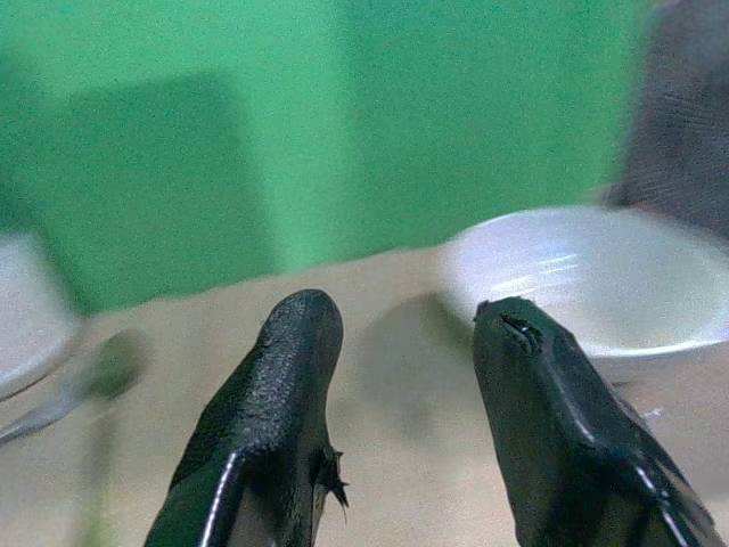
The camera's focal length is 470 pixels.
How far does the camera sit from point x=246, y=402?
By my estimate, point x=246, y=402 is 62 mm from the camera.

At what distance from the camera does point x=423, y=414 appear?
The distance from the camera to point x=423, y=414 comes out to 284 mm.

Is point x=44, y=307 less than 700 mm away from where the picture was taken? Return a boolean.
true

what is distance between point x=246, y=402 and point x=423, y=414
From point x=246, y=402 to point x=423, y=414 it is 238 mm.

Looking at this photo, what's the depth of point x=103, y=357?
Looking through the camera, point x=103, y=357 is about 365 mm away.

